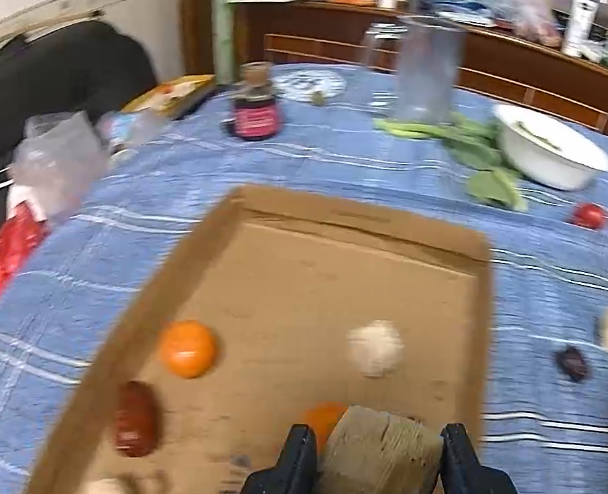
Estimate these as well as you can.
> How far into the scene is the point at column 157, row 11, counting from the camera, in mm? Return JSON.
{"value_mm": 1344}
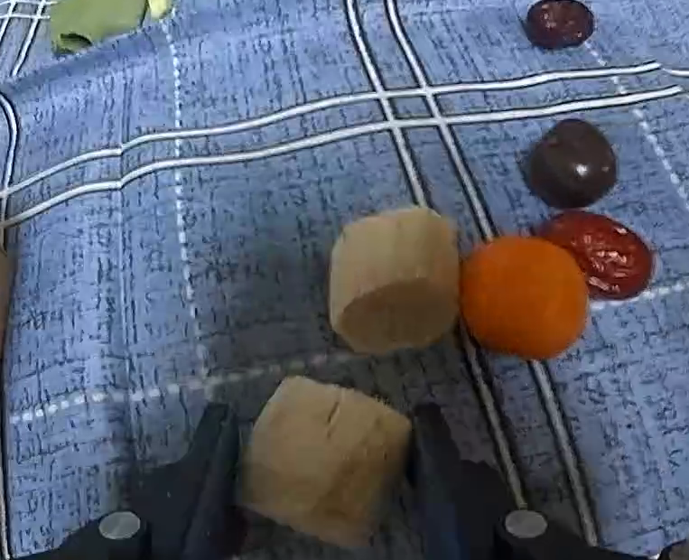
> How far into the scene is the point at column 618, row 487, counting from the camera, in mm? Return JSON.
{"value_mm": 120}
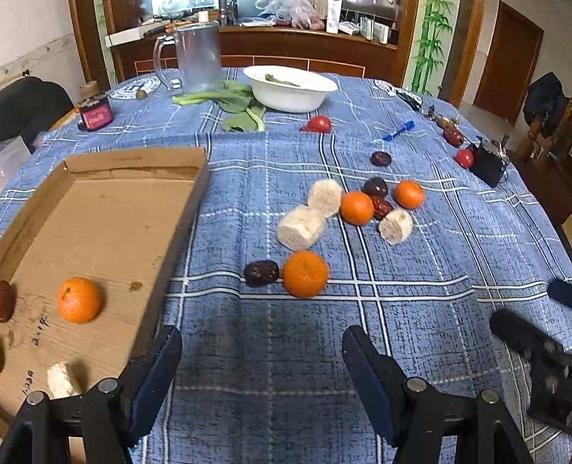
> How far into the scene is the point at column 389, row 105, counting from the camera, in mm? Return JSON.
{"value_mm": 483}
